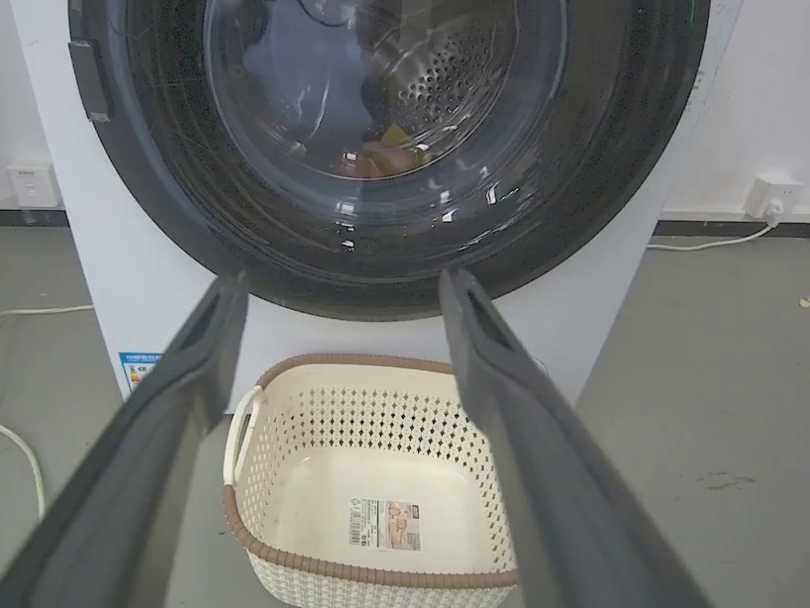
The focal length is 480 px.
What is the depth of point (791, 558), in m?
0.541
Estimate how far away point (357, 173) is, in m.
0.510
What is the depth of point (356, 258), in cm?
49.0
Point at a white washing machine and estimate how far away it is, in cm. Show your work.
Location: (367, 96)
Edge pixels: (52, 156), (685, 156)
Span in the image = 685 - 52 = 633 px
True span: about 61.4 cm
Depth = focal length * true span / span in the image = 480 * 61.4 / 633 = 46.6 cm
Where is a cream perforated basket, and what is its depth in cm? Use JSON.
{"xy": [363, 446], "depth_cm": 64.2}
